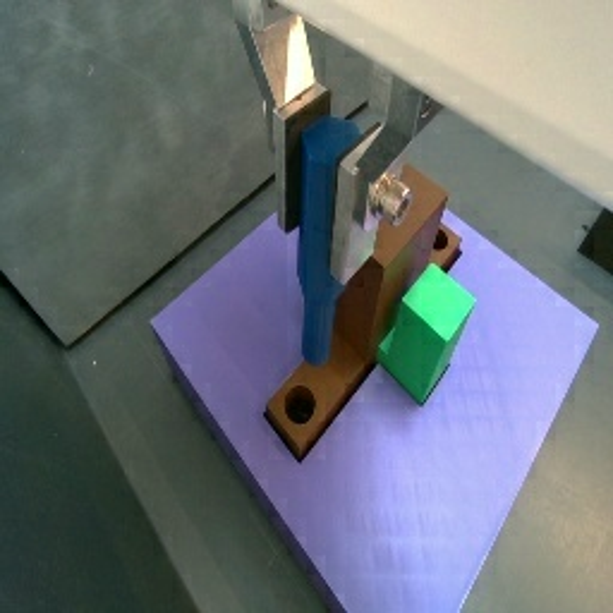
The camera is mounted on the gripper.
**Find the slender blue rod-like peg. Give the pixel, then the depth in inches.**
[319, 235], 5.5 in

